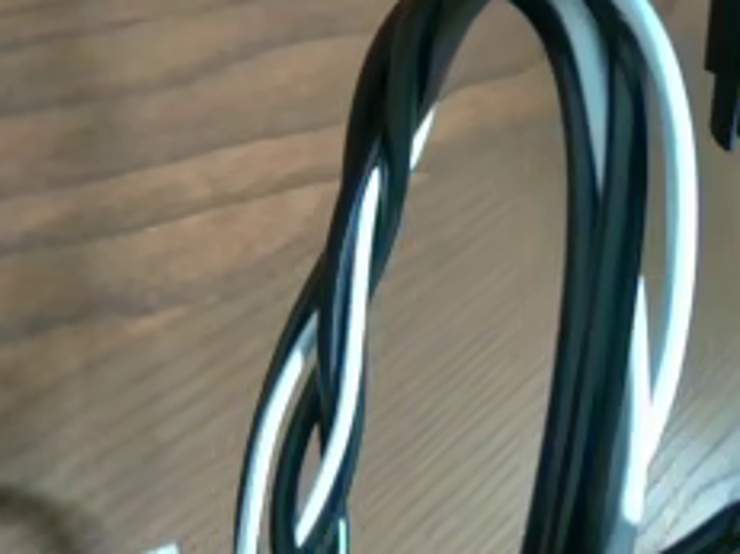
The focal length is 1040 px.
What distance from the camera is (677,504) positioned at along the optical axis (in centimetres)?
40.2

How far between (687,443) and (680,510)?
2.9 centimetres

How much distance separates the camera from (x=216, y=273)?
0.277 meters

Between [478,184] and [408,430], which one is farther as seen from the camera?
[478,184]

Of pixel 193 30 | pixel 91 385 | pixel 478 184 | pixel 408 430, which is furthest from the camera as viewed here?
pixel 478 184

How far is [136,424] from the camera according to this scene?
0.254 metres

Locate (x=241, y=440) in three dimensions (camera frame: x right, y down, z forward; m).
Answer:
(-0.031, 0.042, 0.272)

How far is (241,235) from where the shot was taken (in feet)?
0.933

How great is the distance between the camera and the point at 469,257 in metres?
0.344

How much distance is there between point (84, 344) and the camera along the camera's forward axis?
24.9 cm

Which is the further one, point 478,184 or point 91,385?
point 478,184

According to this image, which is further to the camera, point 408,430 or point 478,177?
point 478,177

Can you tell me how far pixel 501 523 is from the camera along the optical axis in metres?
0.332

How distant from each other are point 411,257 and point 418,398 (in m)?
0.044

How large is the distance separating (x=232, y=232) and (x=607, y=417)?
0.189 metres

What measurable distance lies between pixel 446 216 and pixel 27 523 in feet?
0.532

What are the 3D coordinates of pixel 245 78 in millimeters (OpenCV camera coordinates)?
(-33, -55, 295)

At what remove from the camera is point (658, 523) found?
0.391 m

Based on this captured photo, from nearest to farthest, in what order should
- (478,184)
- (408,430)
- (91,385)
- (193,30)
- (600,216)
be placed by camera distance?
1. (600,216)
2. (91,385)
3. (193,30)
4. (408,430)
5. (478,184)

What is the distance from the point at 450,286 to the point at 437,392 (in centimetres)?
3.5

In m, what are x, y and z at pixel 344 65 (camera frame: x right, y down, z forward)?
(-0.006, -0.064, 0.322)

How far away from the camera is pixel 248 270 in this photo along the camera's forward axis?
28.4 centimetres

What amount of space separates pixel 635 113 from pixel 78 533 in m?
0.175
